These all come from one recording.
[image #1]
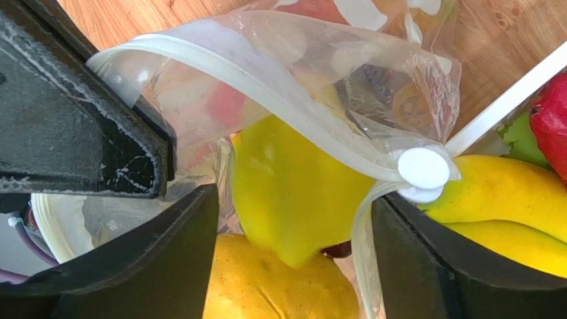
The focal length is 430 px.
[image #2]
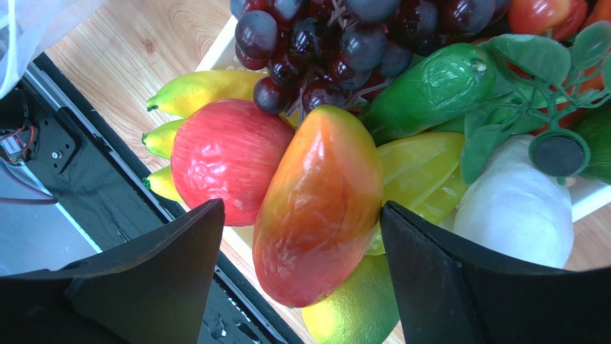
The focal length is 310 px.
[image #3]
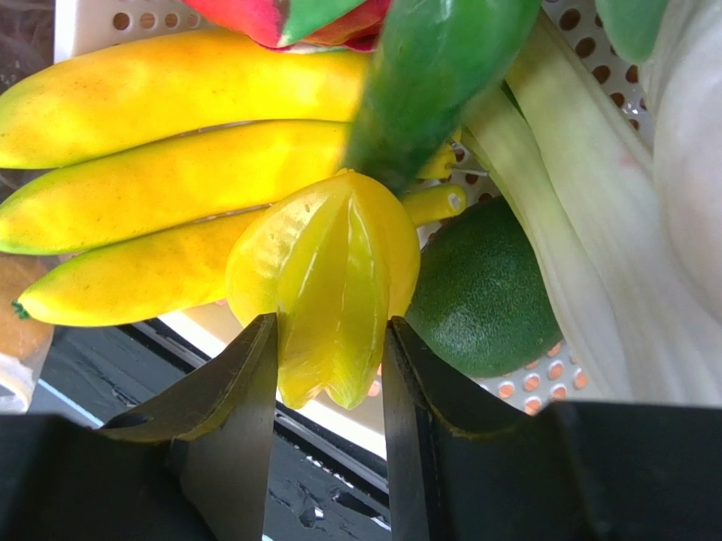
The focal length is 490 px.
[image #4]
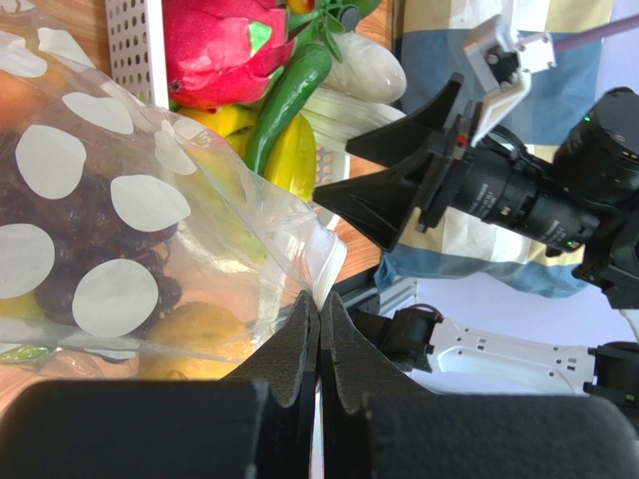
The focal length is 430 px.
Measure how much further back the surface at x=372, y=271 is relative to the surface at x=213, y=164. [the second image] ~3.0 centimetres.
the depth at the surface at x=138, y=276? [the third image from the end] ~7.4 centimetres.
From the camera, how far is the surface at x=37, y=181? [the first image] ~8.8 centimetres.
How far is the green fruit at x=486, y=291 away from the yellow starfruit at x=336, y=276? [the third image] ~7.4 centimetres.
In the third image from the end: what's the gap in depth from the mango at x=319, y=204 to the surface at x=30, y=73 ~26.3 centimetres.
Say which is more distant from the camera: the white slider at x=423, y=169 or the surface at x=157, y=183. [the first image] The white slider at x=423, y=169.
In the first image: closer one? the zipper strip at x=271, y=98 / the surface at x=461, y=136 The zipper strip at x=271, y=98.
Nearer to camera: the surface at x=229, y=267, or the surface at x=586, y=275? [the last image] The surface at x=229, y=267.
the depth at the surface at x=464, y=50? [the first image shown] ~30.3 centimetres.
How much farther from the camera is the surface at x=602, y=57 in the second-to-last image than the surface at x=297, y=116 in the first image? 8.4 centimetres.
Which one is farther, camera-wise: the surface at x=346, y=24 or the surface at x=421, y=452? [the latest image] The surface at x=346, y=24.
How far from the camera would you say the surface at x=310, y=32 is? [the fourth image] ~36.4 centimetres.
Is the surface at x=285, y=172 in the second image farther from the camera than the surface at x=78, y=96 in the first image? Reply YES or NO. YES.
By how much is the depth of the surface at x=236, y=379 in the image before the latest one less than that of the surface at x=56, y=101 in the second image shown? 30.1 centimetres.
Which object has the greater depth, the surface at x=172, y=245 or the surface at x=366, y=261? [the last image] The surface at x=366, y=261.
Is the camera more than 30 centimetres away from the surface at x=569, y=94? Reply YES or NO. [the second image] NO.
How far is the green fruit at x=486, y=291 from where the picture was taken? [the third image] ~18.5 centimetres.
